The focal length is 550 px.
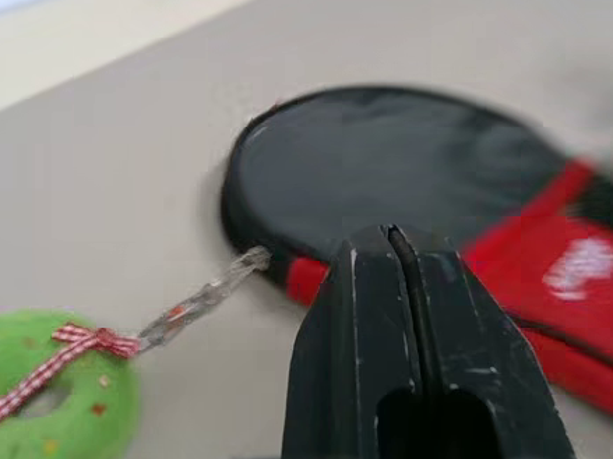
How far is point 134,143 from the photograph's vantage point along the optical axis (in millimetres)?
358

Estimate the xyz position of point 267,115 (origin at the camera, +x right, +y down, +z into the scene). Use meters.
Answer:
(-0.024, -0.073, 0.349)

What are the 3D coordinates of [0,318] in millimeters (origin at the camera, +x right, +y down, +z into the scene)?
(-123, 36, 231)

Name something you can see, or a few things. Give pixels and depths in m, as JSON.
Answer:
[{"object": "green fuzzy charm", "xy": [34, 405], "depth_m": 0.204}]

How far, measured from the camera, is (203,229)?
0.926ft

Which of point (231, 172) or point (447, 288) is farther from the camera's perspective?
point (231, 172)

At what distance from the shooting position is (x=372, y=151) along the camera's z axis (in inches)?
12.36

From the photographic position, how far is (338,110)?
1.146 feet

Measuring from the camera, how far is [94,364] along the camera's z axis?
0.211m

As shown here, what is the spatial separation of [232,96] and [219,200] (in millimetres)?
131

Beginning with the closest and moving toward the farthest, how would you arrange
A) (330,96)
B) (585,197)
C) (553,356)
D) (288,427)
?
(288,427) < (553,356) < (585,197) < (330,96)

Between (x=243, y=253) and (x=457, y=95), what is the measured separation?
0.187 m

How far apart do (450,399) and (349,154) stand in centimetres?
26.1

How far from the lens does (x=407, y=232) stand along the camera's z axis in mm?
85

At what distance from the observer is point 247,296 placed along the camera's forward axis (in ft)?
0.796

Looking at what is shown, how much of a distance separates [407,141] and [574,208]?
0.103 m

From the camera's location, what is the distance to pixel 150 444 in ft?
0.638

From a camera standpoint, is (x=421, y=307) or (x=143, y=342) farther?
(x=143, y=342)
